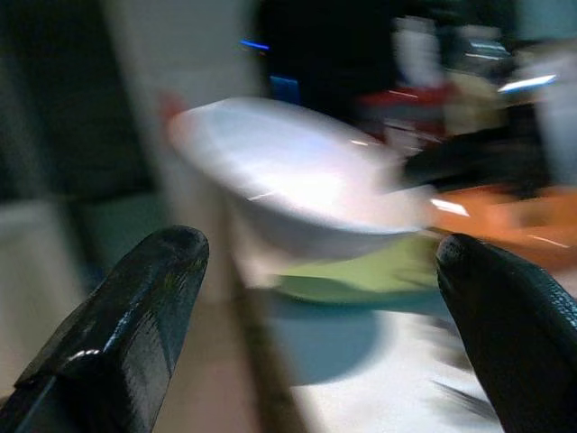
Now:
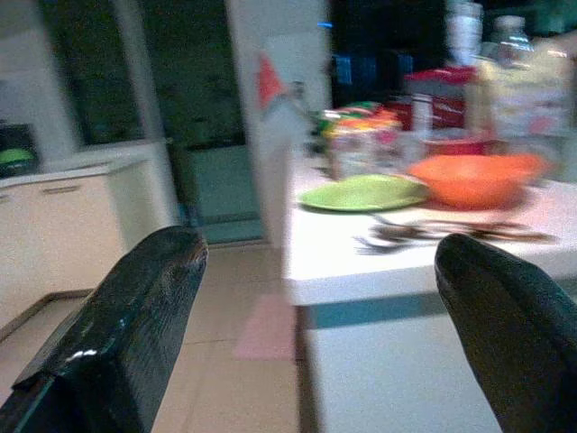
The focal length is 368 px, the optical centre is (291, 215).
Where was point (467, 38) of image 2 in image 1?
[422, 56]
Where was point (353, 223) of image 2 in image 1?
[389, 329]
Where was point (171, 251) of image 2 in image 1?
on the gripper
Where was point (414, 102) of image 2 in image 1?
[387, 128]
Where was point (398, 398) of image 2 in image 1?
out of view
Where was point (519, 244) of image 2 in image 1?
out of view
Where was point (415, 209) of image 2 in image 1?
hidden
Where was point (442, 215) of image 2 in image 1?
hidden
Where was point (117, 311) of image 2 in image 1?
on the gripper
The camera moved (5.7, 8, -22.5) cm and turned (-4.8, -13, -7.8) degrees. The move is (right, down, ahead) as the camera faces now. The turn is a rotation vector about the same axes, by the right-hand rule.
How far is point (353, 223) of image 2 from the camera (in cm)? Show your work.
Same point in image 1: (389, 329)
Lens distortion: small
With the camera's turn undone = (389, 329) rotated by (4.8, 13, 7.8) degrees = (466, 323)
Shift in x = 466 - 353 = 113 px
Pixels from centre = 466 - 291 = 175 px
Depth = (focal length * move right - pixels from centre * move ahead) / shift = (368 * 5.7 - 175 * (-22.5)) / 113 = (2097.6 - (-3937.5)) / 113 = 6035.1 / 113 = 53.4 cm
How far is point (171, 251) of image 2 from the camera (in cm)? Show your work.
Same point in image 1: it moves with the camera, so can't triangulate
Depth by eye ≈ 7.7 cm
